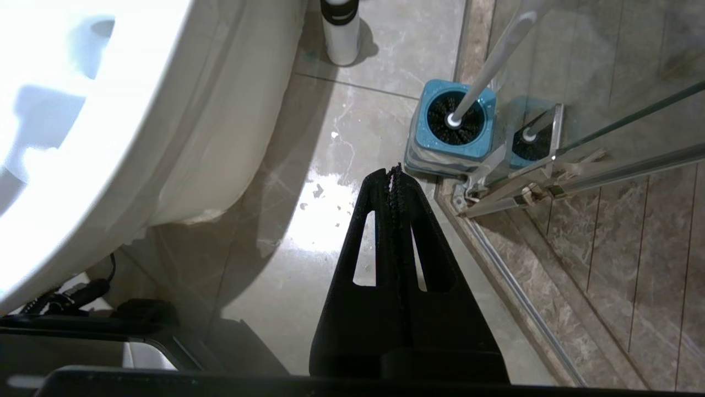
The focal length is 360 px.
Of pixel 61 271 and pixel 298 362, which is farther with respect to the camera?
pixel 298 362

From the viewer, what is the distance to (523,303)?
56.0cm

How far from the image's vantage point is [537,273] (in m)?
0.573

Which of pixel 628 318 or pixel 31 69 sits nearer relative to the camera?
pixel 31 69

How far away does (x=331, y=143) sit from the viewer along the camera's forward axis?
62.1 centimetres

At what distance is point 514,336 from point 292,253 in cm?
39.6

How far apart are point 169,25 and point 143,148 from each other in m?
0.084

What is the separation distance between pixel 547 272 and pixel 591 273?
0.076 m

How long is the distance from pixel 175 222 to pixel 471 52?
589mm

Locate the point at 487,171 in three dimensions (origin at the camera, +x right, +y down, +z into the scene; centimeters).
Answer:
(17.4, -3.3, 46.1)

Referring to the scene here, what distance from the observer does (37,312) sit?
1.417 ft

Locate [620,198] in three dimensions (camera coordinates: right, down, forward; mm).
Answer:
(450, 4, 589)

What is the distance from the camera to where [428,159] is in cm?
49.3

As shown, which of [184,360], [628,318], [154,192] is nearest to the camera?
[154,192]

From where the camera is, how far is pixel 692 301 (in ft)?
1.886

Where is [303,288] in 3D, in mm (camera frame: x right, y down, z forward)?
(-84, 154, 601)

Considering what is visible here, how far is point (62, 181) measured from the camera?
218 mm

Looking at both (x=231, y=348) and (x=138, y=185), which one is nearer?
(x=138, y=185)

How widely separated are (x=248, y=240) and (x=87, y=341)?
0.863 ft

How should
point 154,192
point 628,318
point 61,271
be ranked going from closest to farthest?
point 61,271 → point 154,192 → point 628,318

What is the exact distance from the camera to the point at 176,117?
0.272m

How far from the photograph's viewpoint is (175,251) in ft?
2.013

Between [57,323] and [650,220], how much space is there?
2.840 ft
